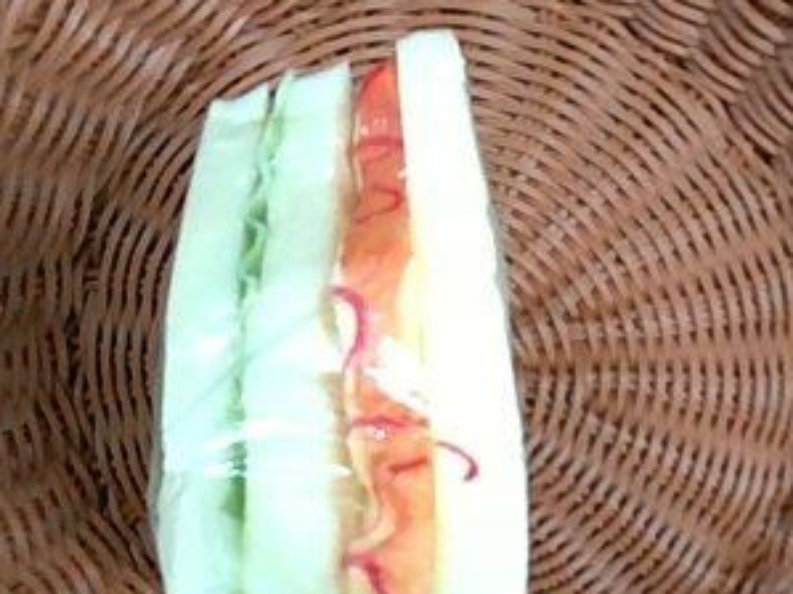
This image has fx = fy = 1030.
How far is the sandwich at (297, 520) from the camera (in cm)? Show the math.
Actual size ≈ 4.8 cm
Edge pixels: (155, 533), (527, 500)
Size in the image = √((527 − 155)² + (533 − 500)²) = 373 px
Distance = focal length × actual size / size in the image = 1030 × 4.8 / 373 = 13.3 cm
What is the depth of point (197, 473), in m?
0.136
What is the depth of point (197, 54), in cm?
28.5
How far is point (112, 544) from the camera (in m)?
0.306
